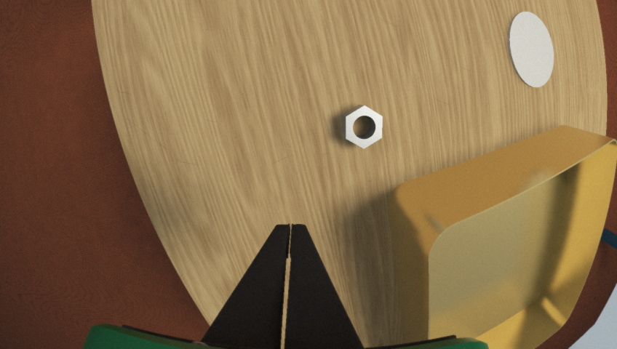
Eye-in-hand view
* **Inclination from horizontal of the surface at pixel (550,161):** 90 deg
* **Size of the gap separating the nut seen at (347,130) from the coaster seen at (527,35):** 185 mm
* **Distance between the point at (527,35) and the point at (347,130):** 259 mm
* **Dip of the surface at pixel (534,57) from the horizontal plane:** 0 deg
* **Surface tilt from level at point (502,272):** 0 deg
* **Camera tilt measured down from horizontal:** 71 deg
